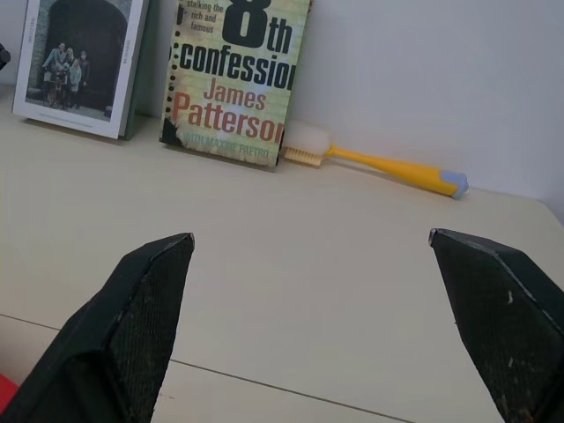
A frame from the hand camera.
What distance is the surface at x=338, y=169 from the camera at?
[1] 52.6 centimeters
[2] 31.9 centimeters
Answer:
1
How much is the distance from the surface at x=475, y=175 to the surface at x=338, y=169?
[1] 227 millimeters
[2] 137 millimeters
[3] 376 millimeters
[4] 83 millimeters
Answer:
1
